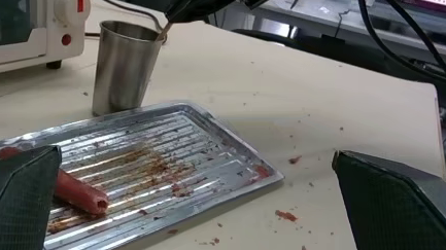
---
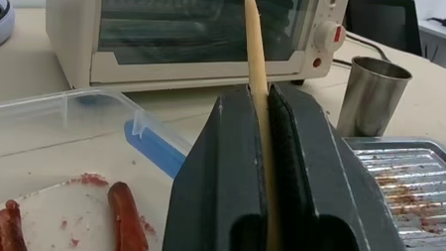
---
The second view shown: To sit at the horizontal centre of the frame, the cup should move left.
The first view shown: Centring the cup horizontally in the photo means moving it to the right.
